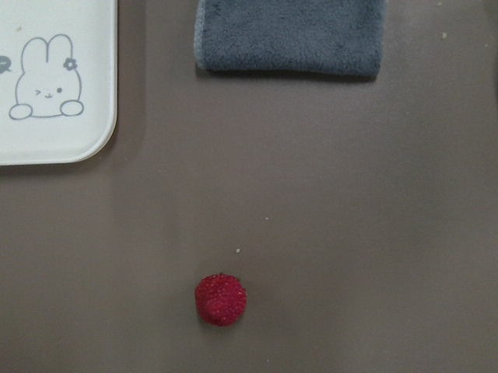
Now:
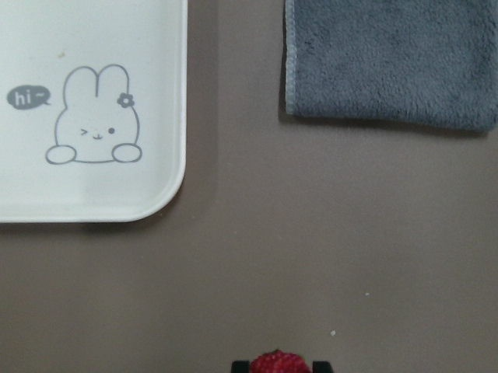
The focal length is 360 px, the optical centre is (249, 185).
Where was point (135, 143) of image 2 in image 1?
[78, 99]
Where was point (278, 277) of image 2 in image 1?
[194, 206]
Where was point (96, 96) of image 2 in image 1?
[47, 62]
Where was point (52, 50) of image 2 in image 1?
[11, 24]
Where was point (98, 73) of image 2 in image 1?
[48, 42]
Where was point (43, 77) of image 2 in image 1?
[5, 48]
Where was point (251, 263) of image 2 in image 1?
[172, 195]
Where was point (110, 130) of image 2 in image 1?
[58, 90]
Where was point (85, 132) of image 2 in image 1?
[39, 92]
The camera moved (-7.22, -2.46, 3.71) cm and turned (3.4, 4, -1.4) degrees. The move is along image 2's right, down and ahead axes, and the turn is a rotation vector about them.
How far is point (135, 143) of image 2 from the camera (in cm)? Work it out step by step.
Same point in image 1: (78, 99)
Lens distortion: small
With the camera's turn undone = (78, 99) rotated by (-3.4, -4, 1.4) degrees = (51, 114)
Disparity in x = 51 − 135 = -84 px
Pixels from centre = 51 − 249 = -198 px
Depth = (focal length × move right − pixels from centre × move ahead) / disparity = (360 × (-7.22) − (-198) × 3.71) / (-84) = (-2599.2 − (-734.58)) / (-84) = -1864.62 / (-84) = 22.2 cm
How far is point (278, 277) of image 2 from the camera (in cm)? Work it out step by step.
Same point in image 1: (194, 206)
Lens distortion: small
With the camera's turn undone = (194, 206) rotated by (-3.4, -4, 1.4) degrees = (167, 226)
Disparity in x = 167 − 278 = -111 px
Pixels from centre = 167 − 249 = -82 px
Depth = (focal length × move right − pixels from centre × move ahead) / disparity = (360 × (-7.22) − (-82) × 3.71) / (-111) = (-2599.2 − (-304.22)) / (-111) = -2294.98 / (-111) = 20.7 cm
